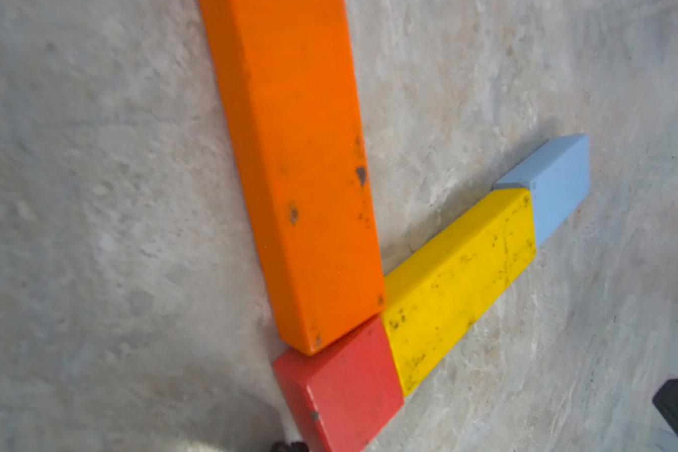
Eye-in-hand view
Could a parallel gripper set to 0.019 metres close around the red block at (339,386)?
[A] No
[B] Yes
[A]
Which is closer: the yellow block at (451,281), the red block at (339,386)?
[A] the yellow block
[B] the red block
[B]
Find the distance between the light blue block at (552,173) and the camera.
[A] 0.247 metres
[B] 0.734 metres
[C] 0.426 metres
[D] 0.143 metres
[D]
